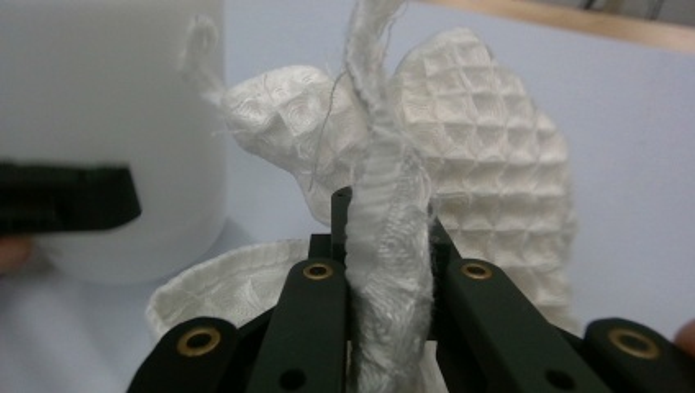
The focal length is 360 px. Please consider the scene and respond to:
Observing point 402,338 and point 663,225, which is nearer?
point 402,338

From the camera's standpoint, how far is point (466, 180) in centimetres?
11.3

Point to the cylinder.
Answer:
[107,123]

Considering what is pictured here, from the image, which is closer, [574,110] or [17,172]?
[17,172]

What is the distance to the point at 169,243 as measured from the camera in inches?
7.42

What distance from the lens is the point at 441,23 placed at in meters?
0.382

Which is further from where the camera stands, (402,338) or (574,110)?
(574,110)

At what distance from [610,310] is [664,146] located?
0.137m

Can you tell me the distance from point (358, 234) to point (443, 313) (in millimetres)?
25

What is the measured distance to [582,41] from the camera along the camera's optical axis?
328mm

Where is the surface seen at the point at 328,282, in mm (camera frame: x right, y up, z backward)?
(-4, -17, -71)

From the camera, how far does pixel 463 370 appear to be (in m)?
0.069

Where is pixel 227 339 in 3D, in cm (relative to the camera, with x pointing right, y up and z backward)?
(-2.0, -2.3, -5.8)

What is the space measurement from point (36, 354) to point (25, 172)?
4.17 inches

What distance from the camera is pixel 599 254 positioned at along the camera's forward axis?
0.187m

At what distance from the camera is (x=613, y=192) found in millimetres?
212

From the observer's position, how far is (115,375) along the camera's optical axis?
6.68 inches
